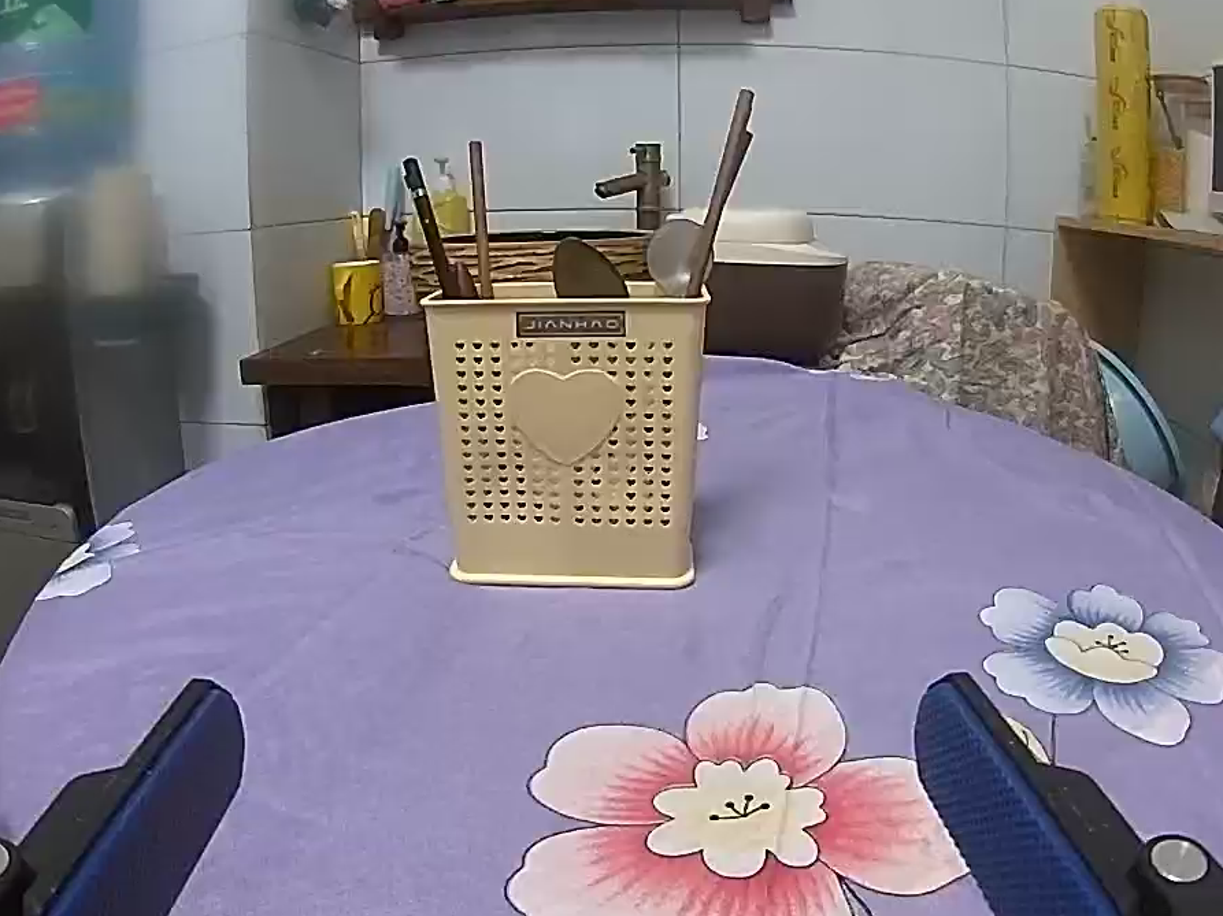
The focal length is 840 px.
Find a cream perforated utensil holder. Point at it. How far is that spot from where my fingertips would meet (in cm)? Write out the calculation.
Where the fingertips would meet: at (586, 676), depth ≈ 12.9 cm
Cream perforated utensil holder: at (564, 404), depth ≈ 41.5 cm
Forward = object depth − fingertip depth = 41.5 − 12.9 = 28.6 cm
Right of the fingertips ≈ -0.8 cm
Down from the fingertips ≈ -5.6 cm
Total distance = √(forward² + right² + down²) = √(28.6² + (-0.8)² + (-5.6)²) = 29.2 cm
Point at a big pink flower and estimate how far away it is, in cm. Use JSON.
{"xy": [716, 849], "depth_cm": 25.7}
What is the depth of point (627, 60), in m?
1.361
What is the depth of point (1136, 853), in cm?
6.5
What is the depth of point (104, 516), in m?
1.056
